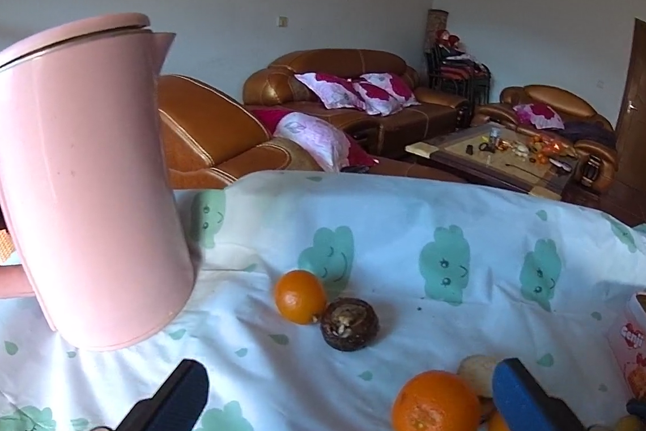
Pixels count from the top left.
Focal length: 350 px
Measured across, the small orange at (301, 299) comes to 3.6 centimetres.
Edge to edge, the dark wrinkled fruit at (348, 325) spans 3.9 centimetres.
Of the pink kettle at (134, 268) and the large orange at (437, 409), the one nearer the lens is the large orange.
